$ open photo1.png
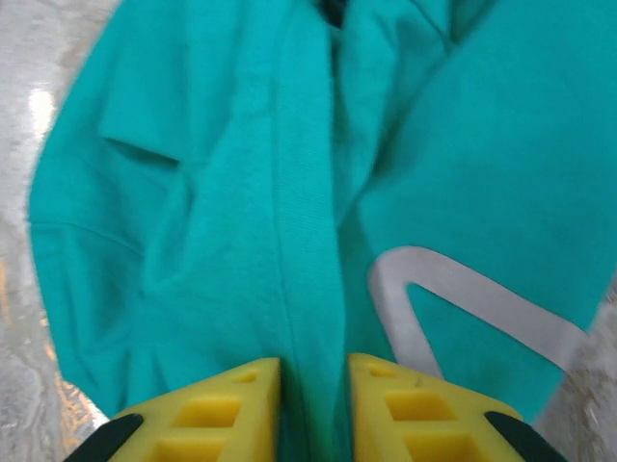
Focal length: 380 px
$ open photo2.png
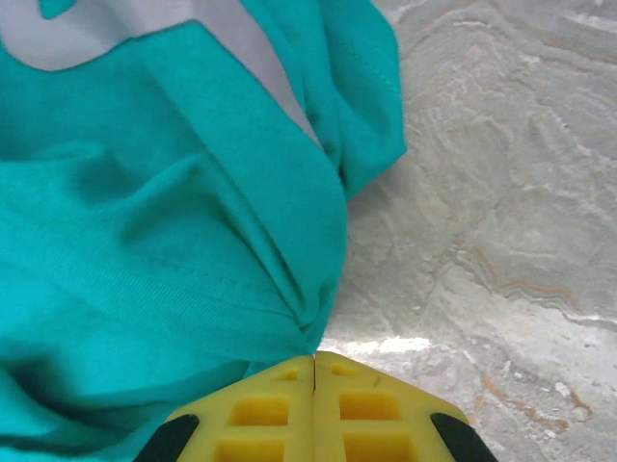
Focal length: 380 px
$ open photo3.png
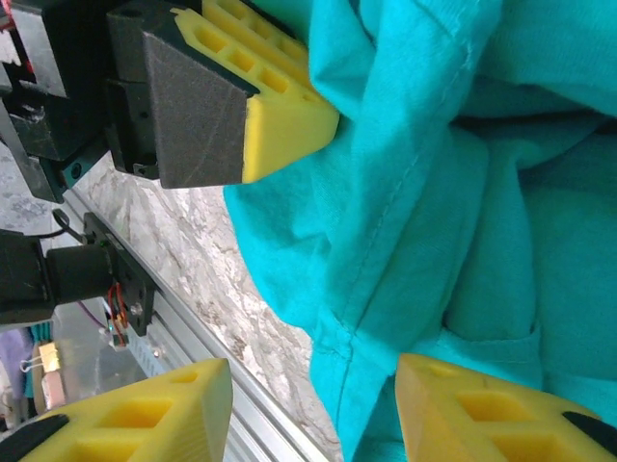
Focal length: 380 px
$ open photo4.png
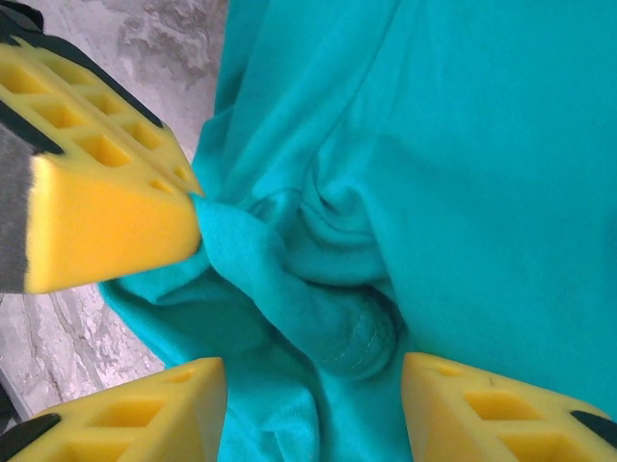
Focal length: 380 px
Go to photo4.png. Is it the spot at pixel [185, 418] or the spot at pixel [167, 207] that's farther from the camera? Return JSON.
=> {"answer": "spot at pixel [167, 207]"}
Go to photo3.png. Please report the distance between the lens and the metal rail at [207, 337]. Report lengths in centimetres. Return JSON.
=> {"answer_cm": 31.4}
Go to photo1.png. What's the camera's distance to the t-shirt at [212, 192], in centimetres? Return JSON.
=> {"answer_cm": 9.7}
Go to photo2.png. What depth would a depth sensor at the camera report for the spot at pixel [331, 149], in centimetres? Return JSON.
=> {"answer_cm": 11.3}
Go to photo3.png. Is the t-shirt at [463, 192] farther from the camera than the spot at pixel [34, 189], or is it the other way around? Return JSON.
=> {"answer": "spot at pixel [34, 189]"}
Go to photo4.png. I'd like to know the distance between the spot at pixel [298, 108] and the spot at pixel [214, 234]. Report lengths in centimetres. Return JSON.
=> {"answer_cm": 7.1}
